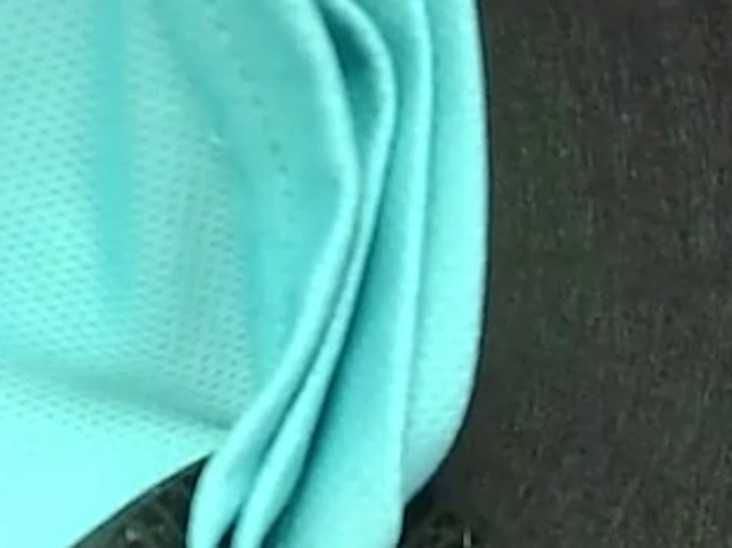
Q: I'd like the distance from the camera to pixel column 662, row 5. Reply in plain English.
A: The camera is 17.9 cm from pixel column 662, row 5.
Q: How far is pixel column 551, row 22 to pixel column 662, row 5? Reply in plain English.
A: Roughly 2.0 cm in a straight line.
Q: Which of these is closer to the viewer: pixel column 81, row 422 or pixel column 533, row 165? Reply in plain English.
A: Going with pixel column 81, row 422.
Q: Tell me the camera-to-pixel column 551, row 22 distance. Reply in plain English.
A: Depth: 17.4 cm.
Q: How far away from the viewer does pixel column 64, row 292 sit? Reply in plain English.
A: 14.0 cm, roughly.
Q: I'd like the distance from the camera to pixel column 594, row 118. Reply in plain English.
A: It's roughly 17.2 cm from the lens.
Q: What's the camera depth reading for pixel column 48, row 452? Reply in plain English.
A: It's roughly 13.9 cm from the lens.
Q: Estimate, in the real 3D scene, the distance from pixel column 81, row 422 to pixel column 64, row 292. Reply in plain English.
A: Straight line: 1.7 cm.
